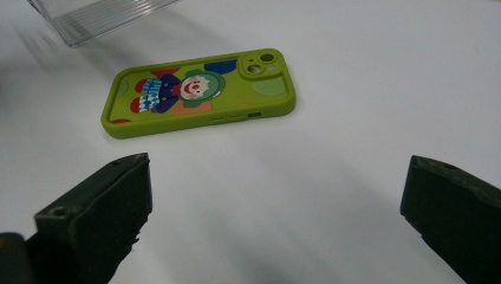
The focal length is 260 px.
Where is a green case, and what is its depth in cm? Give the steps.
Pixel: (228, 88)
Opposite edges: (104, 106), (289, 79)
Size in the image = √((289 - 104)² + (106 - 79)²) = 187 px
True size ≈ 15.1 cm
Depth = focal length · true size / size in the image = 260 · 15.1 / 187 = 21.0 cm
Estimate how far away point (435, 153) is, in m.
0.17
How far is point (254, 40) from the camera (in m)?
0.27
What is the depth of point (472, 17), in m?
0.26
